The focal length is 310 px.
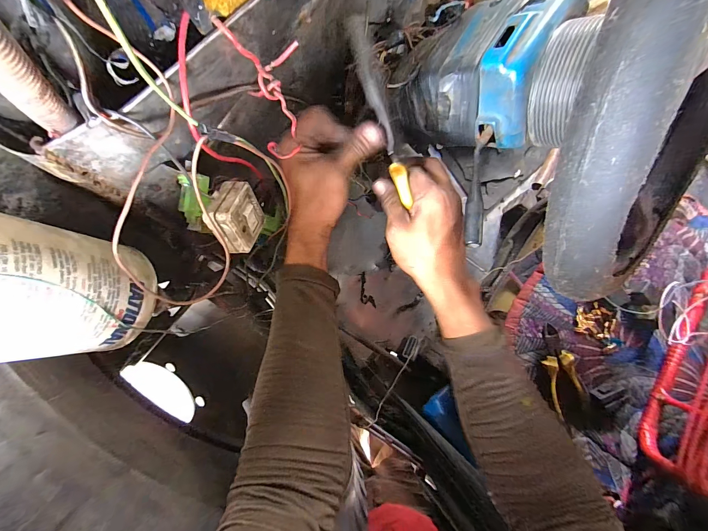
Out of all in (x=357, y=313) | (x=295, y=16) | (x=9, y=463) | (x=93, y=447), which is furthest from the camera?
(x=357, y=313)

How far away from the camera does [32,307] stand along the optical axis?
17.0cm

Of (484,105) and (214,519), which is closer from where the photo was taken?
(214,519)

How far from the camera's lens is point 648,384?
51.6cm

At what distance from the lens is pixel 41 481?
188 mm

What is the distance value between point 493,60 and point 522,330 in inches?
16.23

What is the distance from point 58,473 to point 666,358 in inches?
30.78

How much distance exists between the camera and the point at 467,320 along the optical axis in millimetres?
292

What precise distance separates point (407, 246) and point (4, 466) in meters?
0.310

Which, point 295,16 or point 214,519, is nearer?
point 214,519

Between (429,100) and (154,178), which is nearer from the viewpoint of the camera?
(154,178)

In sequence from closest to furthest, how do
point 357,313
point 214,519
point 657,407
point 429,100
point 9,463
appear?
point 9,463 → point 214,519 → point 429,100 → point 657,407 → point 357,313

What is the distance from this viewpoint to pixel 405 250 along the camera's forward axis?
300 millimetres

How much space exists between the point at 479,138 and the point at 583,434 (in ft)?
1.591

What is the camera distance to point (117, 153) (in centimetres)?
22.7

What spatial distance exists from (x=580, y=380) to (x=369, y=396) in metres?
0.452

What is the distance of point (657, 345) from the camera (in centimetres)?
52.2

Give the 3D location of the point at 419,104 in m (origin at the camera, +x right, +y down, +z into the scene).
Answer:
(0.070, -0.173, 0.336)

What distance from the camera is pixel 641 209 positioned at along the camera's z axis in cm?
30.6

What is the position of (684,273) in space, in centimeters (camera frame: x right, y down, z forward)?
(56.7, 1.4, 53.8)

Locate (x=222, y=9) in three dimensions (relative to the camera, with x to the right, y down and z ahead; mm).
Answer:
(-88, -170, 209)

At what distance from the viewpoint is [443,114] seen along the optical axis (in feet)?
1.057

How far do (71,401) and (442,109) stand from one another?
15.81 inches
